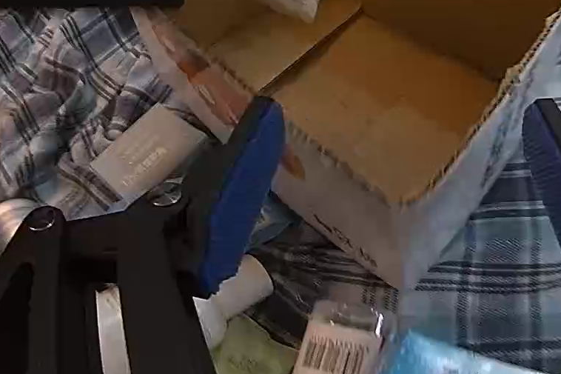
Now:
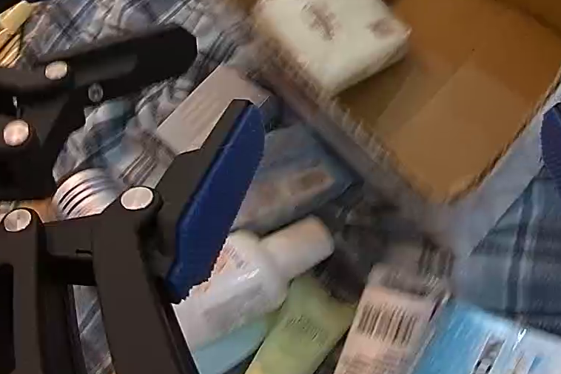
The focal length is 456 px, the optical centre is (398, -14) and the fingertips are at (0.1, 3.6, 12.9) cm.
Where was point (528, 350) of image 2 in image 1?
out of view
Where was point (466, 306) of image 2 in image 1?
[416, 337]
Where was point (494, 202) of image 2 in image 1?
[435, 236]
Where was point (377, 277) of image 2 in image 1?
[320, 313]
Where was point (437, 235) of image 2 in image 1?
[380, 269]
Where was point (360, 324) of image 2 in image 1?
[305, 359]
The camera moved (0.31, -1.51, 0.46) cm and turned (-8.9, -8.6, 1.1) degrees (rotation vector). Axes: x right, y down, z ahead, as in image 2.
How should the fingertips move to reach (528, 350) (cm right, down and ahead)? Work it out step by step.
Match in image 1: out of view, so can't triangulate
Depth ≈ 11.4 cm
Right of the camera ≈ 4.4 cm
Down from the camera ≈ 12.4 cm
Offset = (right, down, depth) - fingertips = (4.4, 12.4, 11.4) - (0.1, 3.6, 12.9) = (4.3, 8.8, -1.5) cm
Would the fingertips close on that exact spot? no
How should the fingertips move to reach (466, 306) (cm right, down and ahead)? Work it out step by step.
Match in image 1: (416, 337)
Lens distortion: large, but it has little effect on this depth
Corrected for the turn = (416, 337) rotated by (8.9, 8.6, -1.1) degrees = (486, 239)
Parallax in y = 239 - 306 = -67 px
Pixels from centre = 239 - (-14) = 253 px
Depth = (focal length · move down - pixels from centre · move ahead) / parallax = (456 · (-1.51) - 253 · 0.46) / (-67) = (-688.56 - 116.38) / (-67) = -804.94 / (-67) = 12.0 cm
Right of the camera ≈ 2.2 cm
Down from the camera ≈ 10.4 cm
Offset = (right, down, depth) - fingertips = (2.2, 10.4, 12.0) - (0.1, 3.6, 12.9) = (2.1, 6.8, -0.9) cm
Would the fingertips close on that exact spot? no
